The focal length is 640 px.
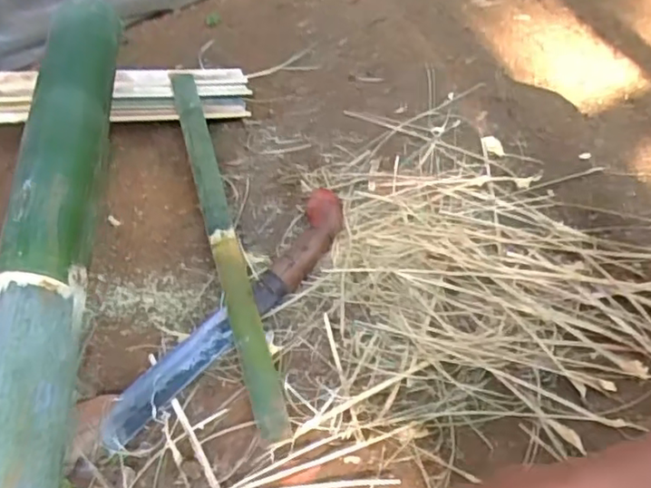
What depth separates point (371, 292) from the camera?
66.9cm

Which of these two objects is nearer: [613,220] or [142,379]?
[142,379]

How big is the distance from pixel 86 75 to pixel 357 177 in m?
0.352

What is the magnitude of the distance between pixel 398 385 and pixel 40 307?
33.7cm

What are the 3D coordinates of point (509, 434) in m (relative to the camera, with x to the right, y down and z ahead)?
(0.169, 0.175, 0.584)

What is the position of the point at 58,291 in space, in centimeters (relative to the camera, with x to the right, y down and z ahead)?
(-17.4, 3.1, 41.5)

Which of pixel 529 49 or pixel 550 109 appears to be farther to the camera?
pixel 529 49

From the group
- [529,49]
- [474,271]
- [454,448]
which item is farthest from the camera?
[529,49]

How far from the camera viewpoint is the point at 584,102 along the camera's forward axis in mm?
886

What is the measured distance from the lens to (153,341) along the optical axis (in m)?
0.652

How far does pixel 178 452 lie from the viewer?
1.927 feet

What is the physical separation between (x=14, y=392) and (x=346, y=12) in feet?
2.687

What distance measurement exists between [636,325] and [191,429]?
46.5cm

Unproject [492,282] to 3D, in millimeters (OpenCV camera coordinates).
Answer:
(178, 41, 675)

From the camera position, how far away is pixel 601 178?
80.0cm

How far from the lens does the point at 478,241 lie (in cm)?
70.7

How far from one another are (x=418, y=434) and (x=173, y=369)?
0.242 meters

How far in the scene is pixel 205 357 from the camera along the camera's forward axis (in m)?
0.631

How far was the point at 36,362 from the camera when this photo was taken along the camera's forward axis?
14.88 inches

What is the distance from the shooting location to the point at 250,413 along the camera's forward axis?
23.80 inches

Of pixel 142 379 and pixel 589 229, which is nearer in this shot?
pixel 142 379

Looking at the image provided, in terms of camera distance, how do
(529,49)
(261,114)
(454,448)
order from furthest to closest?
(529,49), (261,114), (454,448)

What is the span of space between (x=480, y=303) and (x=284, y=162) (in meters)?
0.302
